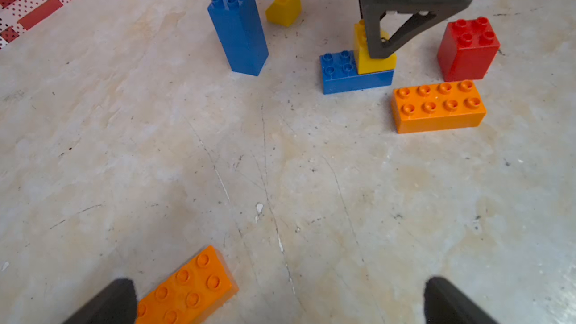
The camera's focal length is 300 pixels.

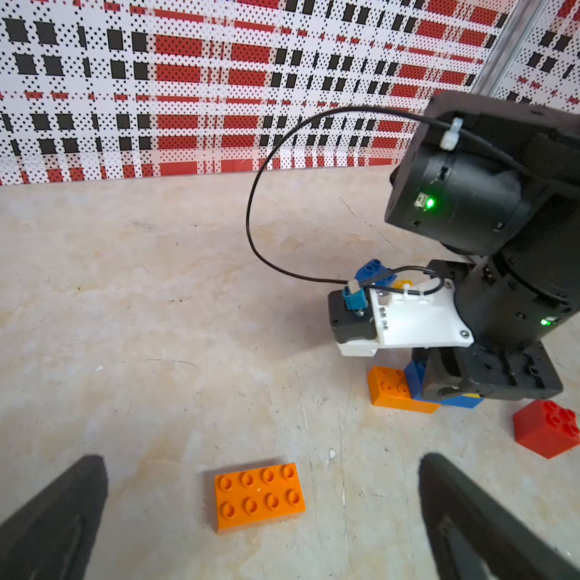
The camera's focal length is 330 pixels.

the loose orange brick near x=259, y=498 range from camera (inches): 9
